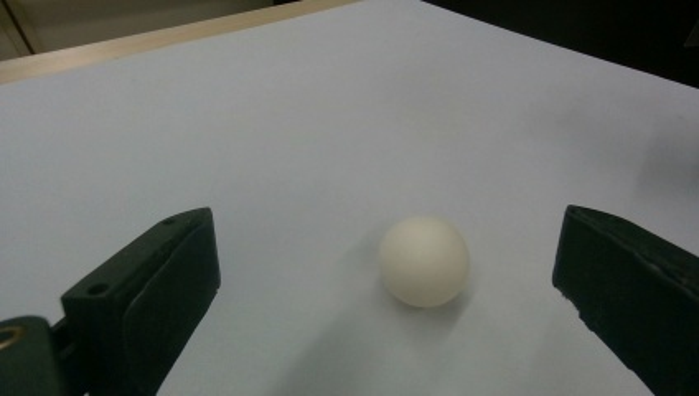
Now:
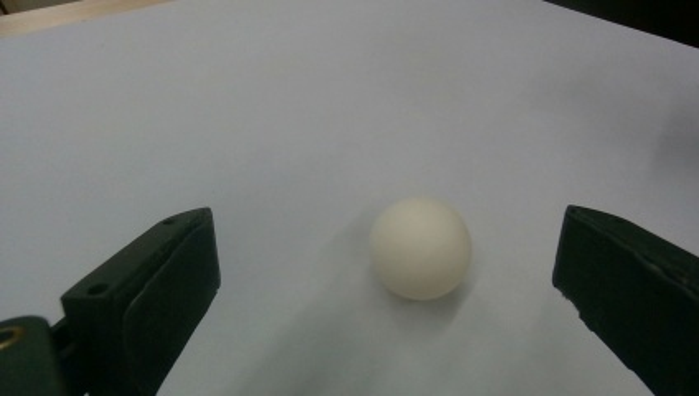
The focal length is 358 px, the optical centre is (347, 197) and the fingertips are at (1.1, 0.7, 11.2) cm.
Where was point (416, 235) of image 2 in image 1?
[420, 248]
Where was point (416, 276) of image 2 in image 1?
[420, 284]
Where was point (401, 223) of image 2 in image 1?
[407, 239]
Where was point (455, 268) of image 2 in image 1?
[457, 277]
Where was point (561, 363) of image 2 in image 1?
[558, 365]
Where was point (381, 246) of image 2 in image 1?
[389, 258]
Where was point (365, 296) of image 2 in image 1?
[373, 304]
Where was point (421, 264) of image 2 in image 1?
[425, 273]
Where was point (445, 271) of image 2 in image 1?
[448, 280]
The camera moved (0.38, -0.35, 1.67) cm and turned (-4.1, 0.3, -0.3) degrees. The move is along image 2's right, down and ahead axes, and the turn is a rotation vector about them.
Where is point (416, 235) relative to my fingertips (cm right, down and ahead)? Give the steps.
Match in image 1: (420, 248)
Lens distortion: small
Corrected for the turn = (420, 248) rotated by (4.1, -0.3, 0.3) degrees = (417, 222)
Shift in y = 222 - 235 = -13 px
Pixels from centre = 222 - 197 = 25 px
Depth = (focal length * move down - pixels from centre * move ahead) / shift = (358 * (-0.35) - 25 * 1.67) / (-13) = (-125.3 - 41.75) / (-13) = -167.05 / (-13) = 12.9 cm
Right of the camera = (x - centre x) * depth / focal length = (416 - 347) * 12.9 / 358 = 2.5 cm
Down from the camera = (y - centre y) * depth / focal length = (235 - 197) * 12.9 / 358 = 1.4 cm
From the fingertips = (right, down, depth) - fingertips = (2.5, 1.4, 12.9) - (1.1, 0.7, 11.2) = (1.4, 0.7, 1.7) cm
Between the fingers? maybe
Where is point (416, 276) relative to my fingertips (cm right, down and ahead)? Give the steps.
Match in image 1: (420, 284)
Lens distortion: small
Corrected for the turn = (420, 284) rotated by (4.1, -0.3, 0.3) degrees = (417, 258)
Shift in y = 258 - 276 = -18 px
Pixels from centre = 258 - 197 = 61 px
Depth = (focal length * move down - pixels from centre * move ahead) / shift = (358 * (-0.35) - 61 * 1.67) / (-18) = (-125.3 - 101.87) / (-18) = -227.17 / (-18) = 12.6 cm
Right of the camera = (x - centre x) * depth / focal length = (416 - 347) * 12.6 / 358 = 2.4 cm
Down from the camera = (y - centre y) * depth / focal length = (276 - 197) * 12.6 / 358 = 2.8 cm
From the fingertips = (right, down, depth) - fingertips = (2.4, 2.8, 12.6) - (1.1, 0.7, 11.2) = (1.3, 2.1, 1.4) cm
Between the fingers? no
